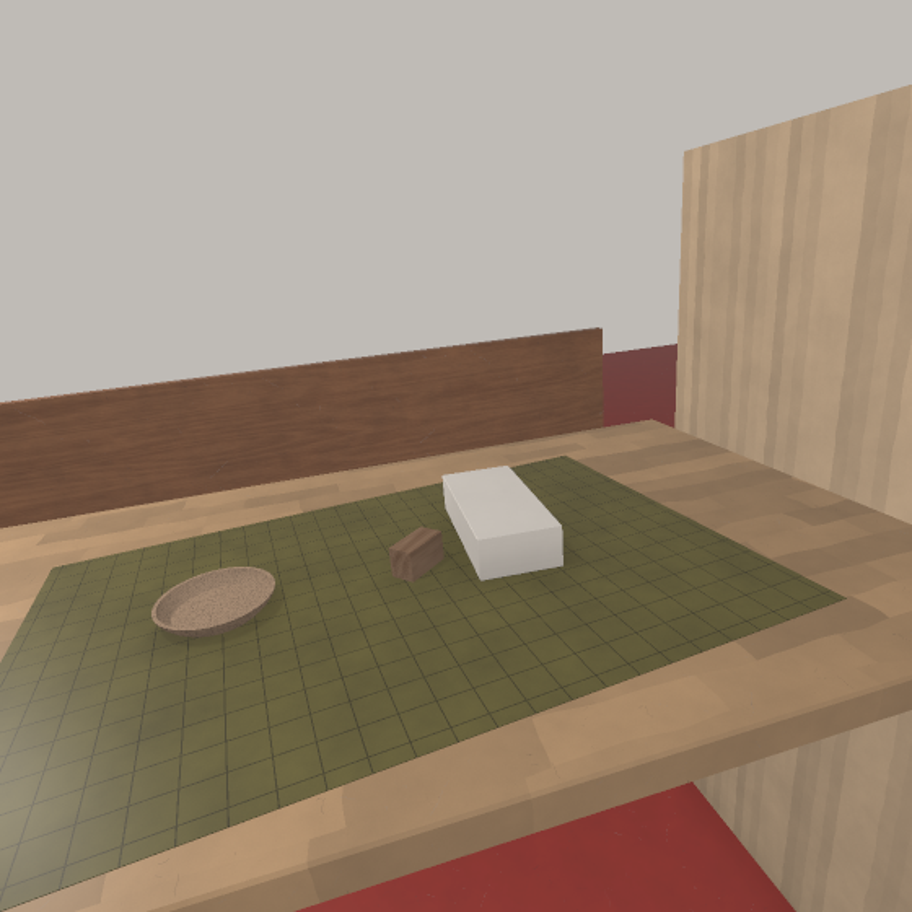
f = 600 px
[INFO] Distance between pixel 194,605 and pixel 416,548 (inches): 8 inches
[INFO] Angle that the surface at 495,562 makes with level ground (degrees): 90 degrees
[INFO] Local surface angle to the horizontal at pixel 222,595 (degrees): 1 degree
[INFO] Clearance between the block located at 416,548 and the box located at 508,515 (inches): 1 inch
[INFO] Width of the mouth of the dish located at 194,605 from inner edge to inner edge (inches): 4 inches
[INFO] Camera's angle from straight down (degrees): 71 degrees
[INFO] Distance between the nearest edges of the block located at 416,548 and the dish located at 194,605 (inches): 4 inches
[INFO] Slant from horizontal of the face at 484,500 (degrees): 0 degrees
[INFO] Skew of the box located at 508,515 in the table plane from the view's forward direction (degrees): 10 degrees
